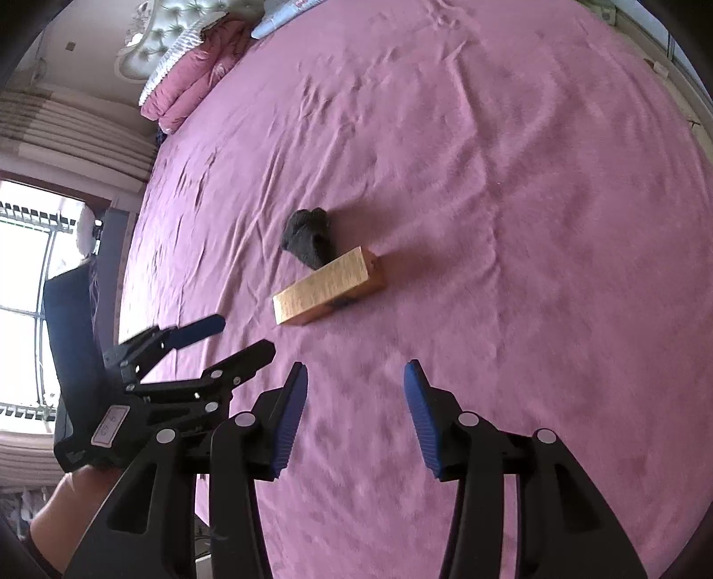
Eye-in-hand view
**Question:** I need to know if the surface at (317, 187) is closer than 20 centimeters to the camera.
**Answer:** No

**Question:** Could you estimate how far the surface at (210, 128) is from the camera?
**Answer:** 67.5 centimeters

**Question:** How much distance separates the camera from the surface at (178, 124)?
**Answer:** 101.6 centimeters

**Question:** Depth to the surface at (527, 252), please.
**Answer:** 19.6 centimeters

